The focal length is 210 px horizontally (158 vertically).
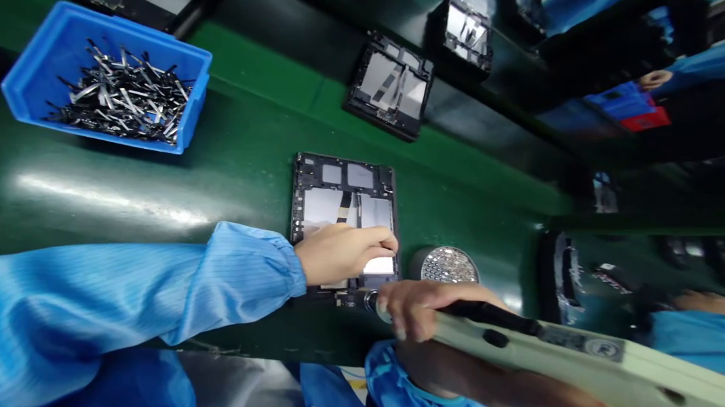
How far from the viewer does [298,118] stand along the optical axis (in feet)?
0.971

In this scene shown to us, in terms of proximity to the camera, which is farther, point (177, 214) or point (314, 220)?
point (314, 220)

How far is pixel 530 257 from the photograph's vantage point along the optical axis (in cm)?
56.7

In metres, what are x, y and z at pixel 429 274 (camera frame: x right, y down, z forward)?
(0.088, 0.136, 0.360)

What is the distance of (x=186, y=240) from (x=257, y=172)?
0.130m

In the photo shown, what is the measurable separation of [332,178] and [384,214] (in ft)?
0.324

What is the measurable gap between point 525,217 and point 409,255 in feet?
1.105

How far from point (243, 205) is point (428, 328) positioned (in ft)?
0.676

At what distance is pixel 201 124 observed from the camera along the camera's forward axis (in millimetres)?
206

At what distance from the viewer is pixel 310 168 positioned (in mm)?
268

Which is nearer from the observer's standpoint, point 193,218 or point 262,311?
point 262,311

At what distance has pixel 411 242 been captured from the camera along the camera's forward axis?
37.3cm

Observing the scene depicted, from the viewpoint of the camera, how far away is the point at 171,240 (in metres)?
0.163

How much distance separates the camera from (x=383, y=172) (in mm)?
344

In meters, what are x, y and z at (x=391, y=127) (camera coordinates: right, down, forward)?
(0.042, -0.166, 0.401)

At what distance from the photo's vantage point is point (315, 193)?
265 mm

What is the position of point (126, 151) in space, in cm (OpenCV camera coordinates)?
(-23.8, -7.5, 15.6)

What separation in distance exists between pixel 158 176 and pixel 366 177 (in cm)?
26.1

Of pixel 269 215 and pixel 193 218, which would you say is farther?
pixel 269 215

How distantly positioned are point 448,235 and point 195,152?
0.416m

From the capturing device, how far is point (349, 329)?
25.9cm
